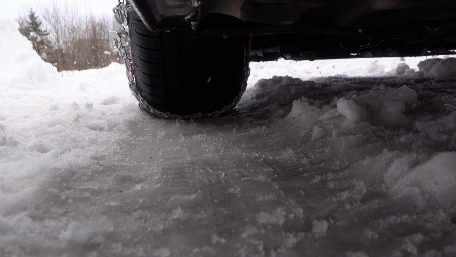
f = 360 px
depth of the black rubber tire located at [185, 69]
In cm, please. Number only. 63.3
